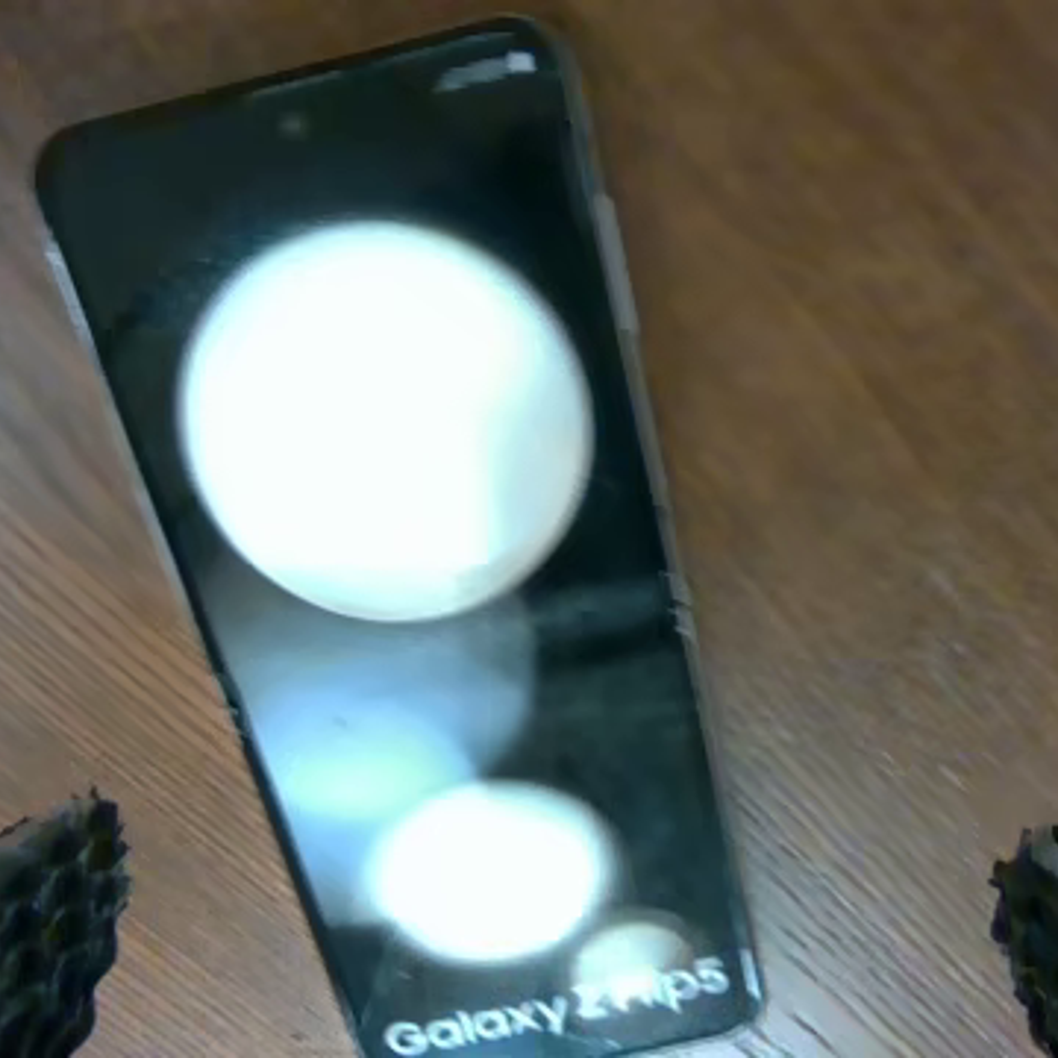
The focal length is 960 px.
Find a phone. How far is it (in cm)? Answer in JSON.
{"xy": [336, 239], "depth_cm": 12.8}
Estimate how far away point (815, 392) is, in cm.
14.2
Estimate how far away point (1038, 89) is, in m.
0.131
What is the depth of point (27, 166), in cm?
13.0
